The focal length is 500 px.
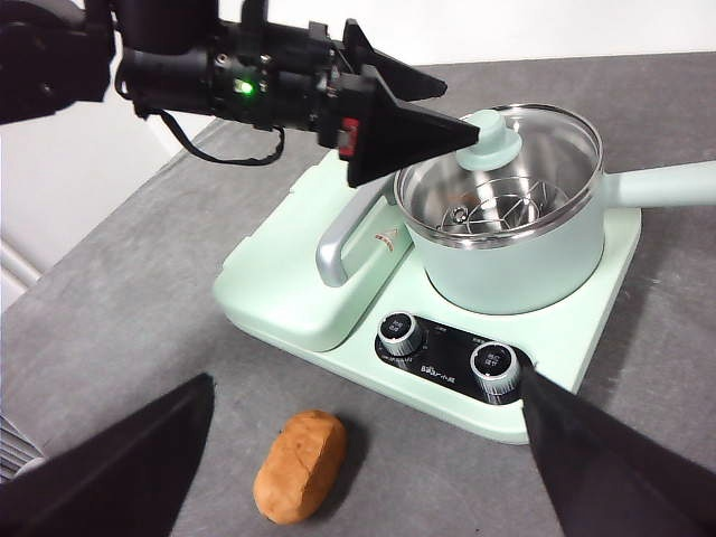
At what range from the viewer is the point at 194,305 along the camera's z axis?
63.9 cm

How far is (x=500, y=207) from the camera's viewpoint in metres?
0.388

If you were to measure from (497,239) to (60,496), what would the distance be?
308 millimetres

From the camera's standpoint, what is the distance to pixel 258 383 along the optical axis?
20.38 inches

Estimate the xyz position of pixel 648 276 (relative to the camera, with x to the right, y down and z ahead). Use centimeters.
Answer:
(24.7, 0.9, 44.5)

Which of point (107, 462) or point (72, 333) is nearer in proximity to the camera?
point (107, 462)

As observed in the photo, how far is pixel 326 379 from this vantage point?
1.614 ft

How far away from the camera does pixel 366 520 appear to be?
1.283 ft

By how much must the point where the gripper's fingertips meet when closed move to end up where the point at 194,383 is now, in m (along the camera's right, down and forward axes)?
(-0.040, -0.004, -0.010)

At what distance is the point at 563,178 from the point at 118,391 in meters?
0.523

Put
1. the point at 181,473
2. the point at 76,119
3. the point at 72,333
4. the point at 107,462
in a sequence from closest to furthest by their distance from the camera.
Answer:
the point at 107,462 → the point at 181,473 → the point at 72,333 → the point at 76,119

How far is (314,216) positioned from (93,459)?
451 mm

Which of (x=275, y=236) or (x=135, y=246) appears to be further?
(x=135, y=246)

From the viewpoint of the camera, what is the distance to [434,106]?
75.7 cm

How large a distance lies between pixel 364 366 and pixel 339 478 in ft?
0.313

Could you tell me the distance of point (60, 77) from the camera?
267 millimetres

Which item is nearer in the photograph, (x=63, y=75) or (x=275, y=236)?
(x=63, y=75)

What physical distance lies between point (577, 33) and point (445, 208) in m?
0.455

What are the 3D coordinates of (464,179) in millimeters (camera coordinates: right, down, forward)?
(77, -69, 398)

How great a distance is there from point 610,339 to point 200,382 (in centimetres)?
38.7

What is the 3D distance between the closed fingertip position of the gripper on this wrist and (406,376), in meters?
0.284

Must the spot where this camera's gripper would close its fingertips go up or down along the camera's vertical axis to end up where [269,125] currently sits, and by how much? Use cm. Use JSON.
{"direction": "up", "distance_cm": 11.4}

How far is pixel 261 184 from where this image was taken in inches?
30.81

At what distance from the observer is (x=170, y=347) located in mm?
602

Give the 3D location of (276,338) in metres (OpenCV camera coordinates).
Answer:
(-0.085, 0.067, 0.474)

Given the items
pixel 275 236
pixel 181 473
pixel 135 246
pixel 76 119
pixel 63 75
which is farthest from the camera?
pixel 76 119

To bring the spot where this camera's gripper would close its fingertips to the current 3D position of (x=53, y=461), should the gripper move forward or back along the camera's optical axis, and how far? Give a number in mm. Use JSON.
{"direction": "back", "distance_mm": 40}
